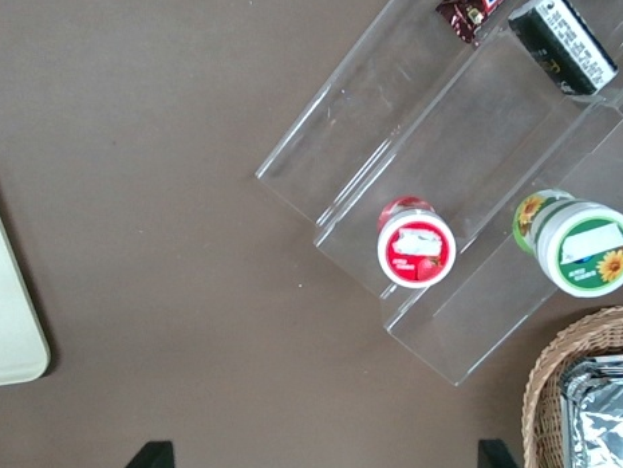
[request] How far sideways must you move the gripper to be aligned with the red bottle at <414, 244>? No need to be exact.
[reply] 5 cm to the right
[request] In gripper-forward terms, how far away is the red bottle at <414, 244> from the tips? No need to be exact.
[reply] 22 cm
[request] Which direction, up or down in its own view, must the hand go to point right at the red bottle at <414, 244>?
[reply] Up
